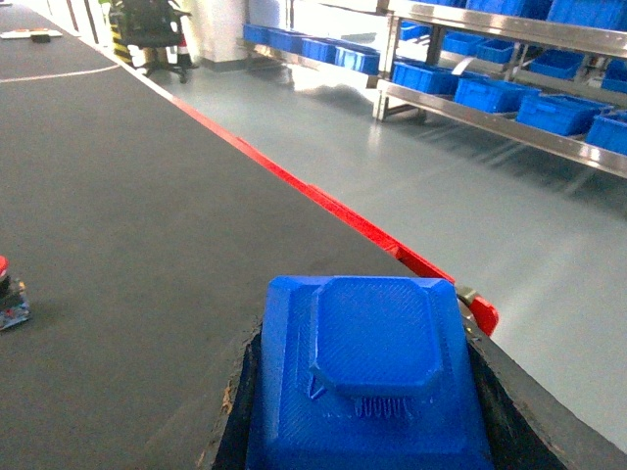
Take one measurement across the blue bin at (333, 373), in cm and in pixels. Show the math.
True span ≈ 4.3 cm
Edge pixels: (259, 373), (471, 373)
Span in pixels = 471 - 259 = 212 px
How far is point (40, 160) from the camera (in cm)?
76.5
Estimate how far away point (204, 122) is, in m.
0.96
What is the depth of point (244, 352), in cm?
7.4
